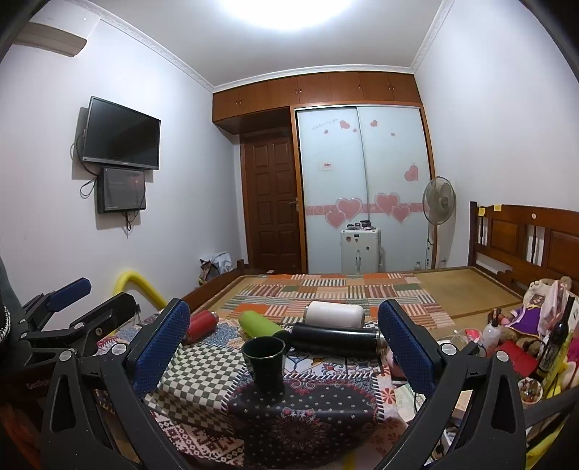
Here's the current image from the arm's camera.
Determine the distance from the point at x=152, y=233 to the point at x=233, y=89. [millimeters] 2044 mm or so.
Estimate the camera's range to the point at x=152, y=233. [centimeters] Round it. That's 154 cm.
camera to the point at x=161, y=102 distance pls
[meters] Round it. Approximately 1.49 m.
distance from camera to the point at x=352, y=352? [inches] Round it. Maybe 16 in.
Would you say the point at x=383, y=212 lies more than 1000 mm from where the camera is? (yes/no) yes
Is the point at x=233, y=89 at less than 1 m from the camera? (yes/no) no
